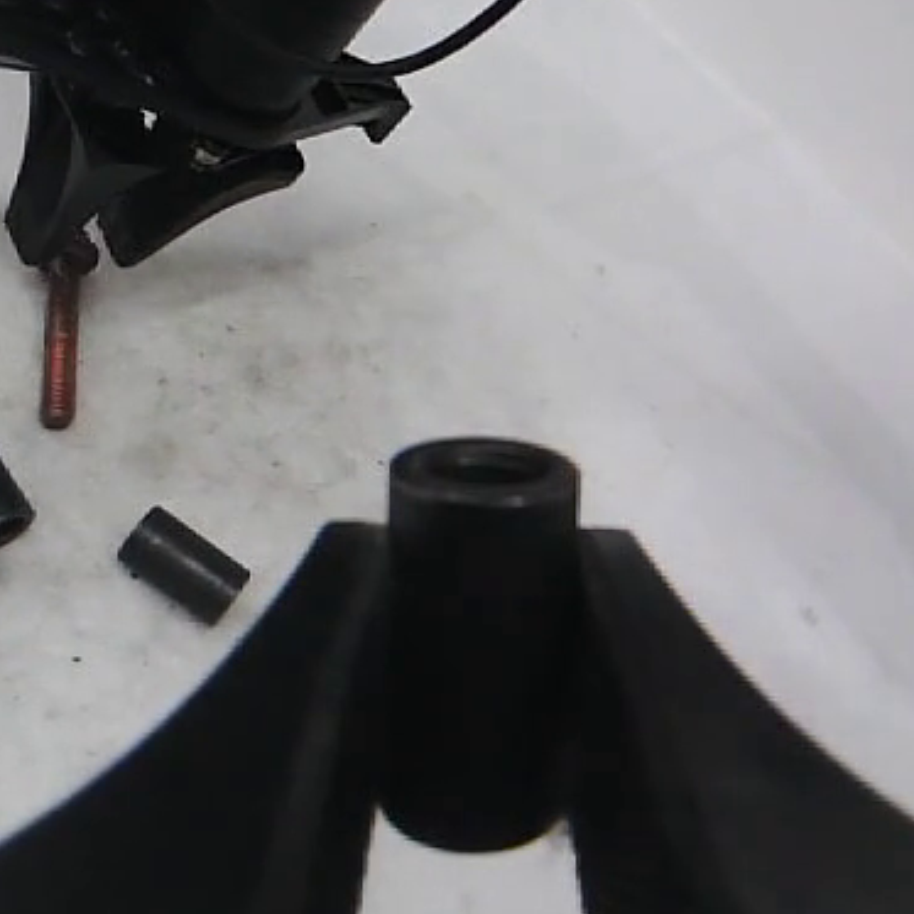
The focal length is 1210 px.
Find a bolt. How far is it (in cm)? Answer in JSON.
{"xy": [60, 341], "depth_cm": 36.5}
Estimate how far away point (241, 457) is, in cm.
38.1
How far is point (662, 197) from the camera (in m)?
0.653
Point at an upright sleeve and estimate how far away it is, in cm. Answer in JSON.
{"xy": [481, 648], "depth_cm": 10.3}
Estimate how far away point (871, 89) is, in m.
0.759
